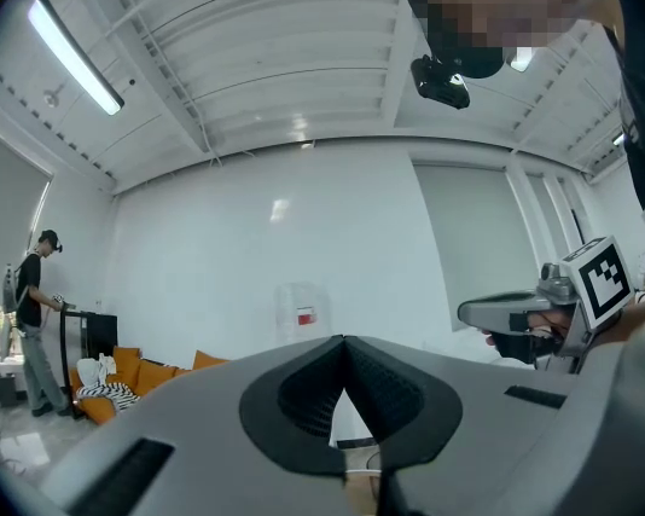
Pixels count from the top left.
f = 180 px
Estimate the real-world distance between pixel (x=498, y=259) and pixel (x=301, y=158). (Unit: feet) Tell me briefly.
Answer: Approximately 7.5 feet.
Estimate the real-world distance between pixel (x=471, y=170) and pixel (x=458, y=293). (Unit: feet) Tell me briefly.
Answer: Approximately 5.1 feet.
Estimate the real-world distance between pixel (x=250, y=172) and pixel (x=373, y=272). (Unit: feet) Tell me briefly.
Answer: Approximately 5.0 feet.
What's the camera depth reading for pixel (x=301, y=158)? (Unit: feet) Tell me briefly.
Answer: Roughly 5.5 feet from the viewpoint.
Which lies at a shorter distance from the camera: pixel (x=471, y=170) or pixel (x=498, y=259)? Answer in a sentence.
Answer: It's pixel (x=498, y=259).
